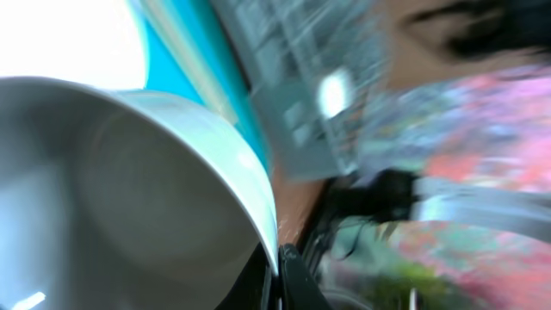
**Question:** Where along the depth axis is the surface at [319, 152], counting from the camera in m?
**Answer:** The surface at [319, 152] sits about 0.396 m away.

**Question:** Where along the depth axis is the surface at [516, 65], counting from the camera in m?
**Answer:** The surface at [516, 65] sits about 0.756 m away.

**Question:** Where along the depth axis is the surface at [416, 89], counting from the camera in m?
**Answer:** The surface at [416, 89] sits about 0.887 m away.

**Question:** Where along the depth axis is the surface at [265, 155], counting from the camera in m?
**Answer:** The surface at [265, 155] sits about 0.414 m away.

